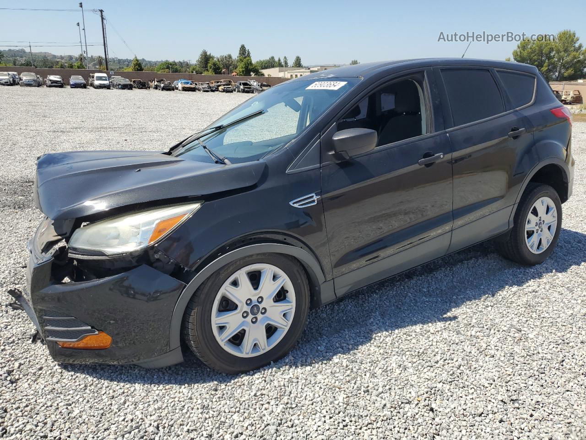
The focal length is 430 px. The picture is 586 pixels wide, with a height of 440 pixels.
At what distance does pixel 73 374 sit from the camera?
2.63 metres

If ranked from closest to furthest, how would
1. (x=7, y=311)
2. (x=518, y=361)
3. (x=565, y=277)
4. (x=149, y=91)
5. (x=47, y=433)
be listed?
(x=47, y=433) < (x=518, y=361) < (x=7, y=311) < (x=565, y=277) < (x=149, y=91)

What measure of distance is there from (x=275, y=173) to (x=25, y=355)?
2.00 m

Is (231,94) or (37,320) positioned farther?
(231,94)

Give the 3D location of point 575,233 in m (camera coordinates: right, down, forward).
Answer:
(3.26, 0.16, 4.97)

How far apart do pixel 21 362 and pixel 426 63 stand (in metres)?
3.56

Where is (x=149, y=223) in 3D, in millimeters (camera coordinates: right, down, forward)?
(-763, 18, 2289)

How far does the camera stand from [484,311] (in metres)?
3.34

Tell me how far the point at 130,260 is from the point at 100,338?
1.59 feet

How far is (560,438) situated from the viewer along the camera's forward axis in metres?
2.15

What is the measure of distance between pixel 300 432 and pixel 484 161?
254 centimetres

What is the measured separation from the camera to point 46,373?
2.63 metres

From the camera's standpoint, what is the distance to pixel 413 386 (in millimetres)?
2529

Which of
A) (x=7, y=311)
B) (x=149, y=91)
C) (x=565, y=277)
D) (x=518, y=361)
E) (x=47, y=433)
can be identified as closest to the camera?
(x=47, y=433)

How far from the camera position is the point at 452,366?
270cm

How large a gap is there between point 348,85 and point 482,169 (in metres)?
1.34

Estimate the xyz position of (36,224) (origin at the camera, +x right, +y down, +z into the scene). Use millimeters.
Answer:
(-3143, 59, 5289)

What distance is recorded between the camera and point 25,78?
4312 cm

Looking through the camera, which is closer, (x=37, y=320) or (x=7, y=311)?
(x=37, y=320)

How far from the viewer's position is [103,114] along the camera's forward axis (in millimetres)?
18703

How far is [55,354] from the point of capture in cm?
242

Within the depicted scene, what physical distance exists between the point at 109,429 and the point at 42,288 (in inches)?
32.0

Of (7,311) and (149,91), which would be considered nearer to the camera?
(7,311)
